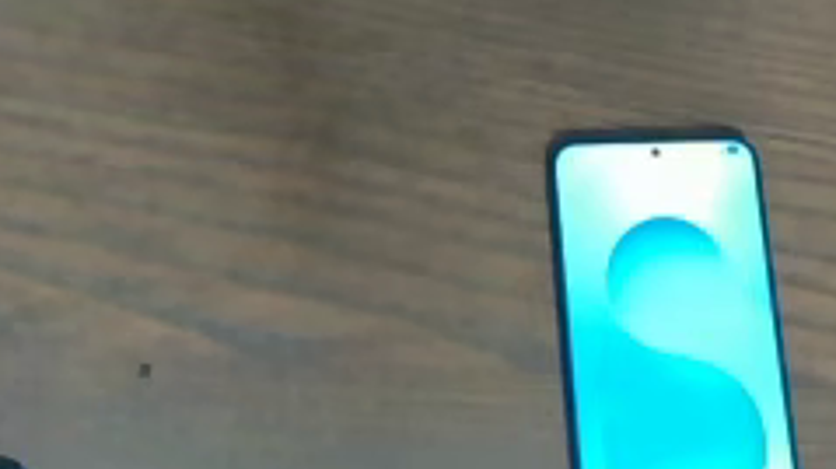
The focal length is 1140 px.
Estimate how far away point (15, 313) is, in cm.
33.1
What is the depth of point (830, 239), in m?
0.409
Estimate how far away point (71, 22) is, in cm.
35.9
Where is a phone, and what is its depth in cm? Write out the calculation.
Location: (669, 330)
Edge pixels: (564, 387), (783, 369)
Apparent span = sqrt((783 - 564)^2 + (387 - 369)^2) = 220 px
True span ≈ 7.5 cm
Distance from the camera = focal length * true span / apparent span = 1140 * 7.5 / 220 = 38.9 cm
